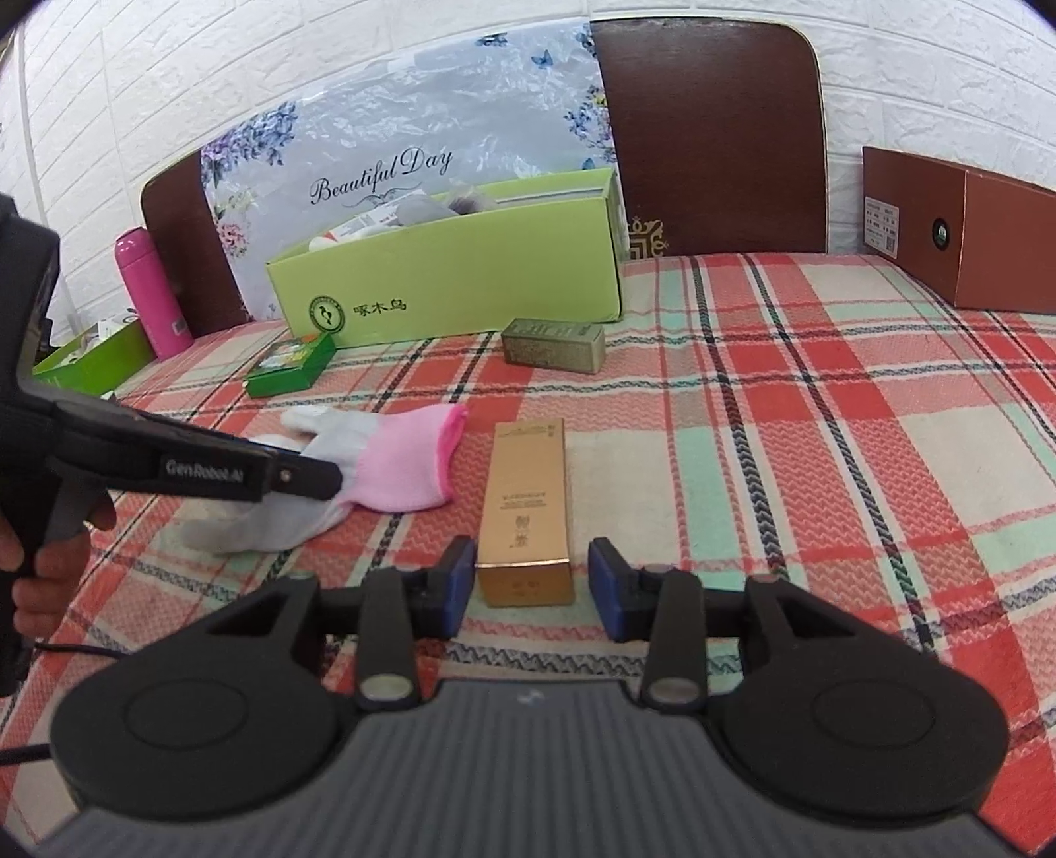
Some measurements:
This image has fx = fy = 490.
Prompt: Dragging both straight at the camera, does the pink bottle @ (147, 292) reach it before the small green packet @ (290, 362)?
Response: No.

Prompt: Tapping the pink bottle @ (147, 292) on its right edge sends it which way, toward the centre or away from the centre of the image?
Response: Away from the centre.

Prompt: If the image were flipped top to bottom before planning, on which side, right or left, would the small green packet @ (290, 362) appear?
Response: Left.

